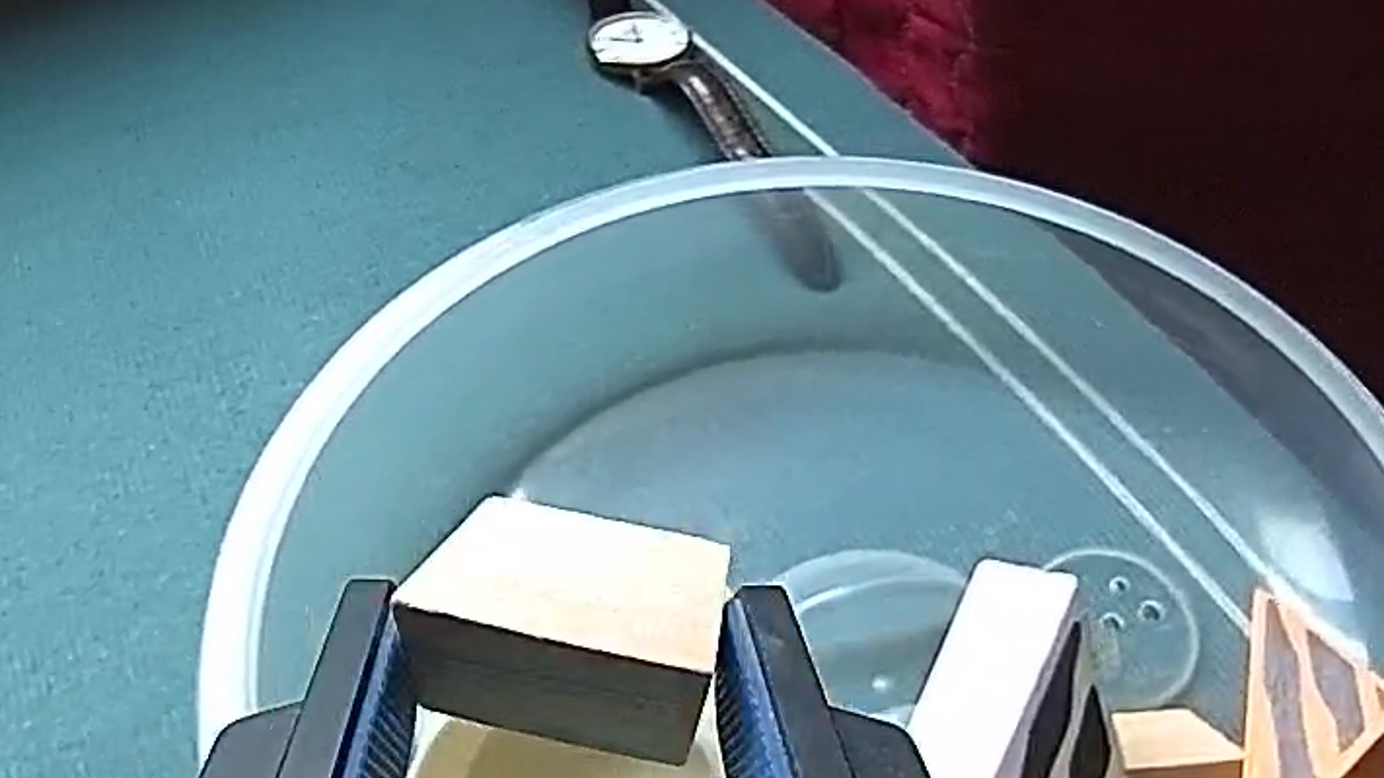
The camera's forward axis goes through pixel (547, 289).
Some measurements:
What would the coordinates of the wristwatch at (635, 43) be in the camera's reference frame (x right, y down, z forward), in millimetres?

(24, -77, 350)

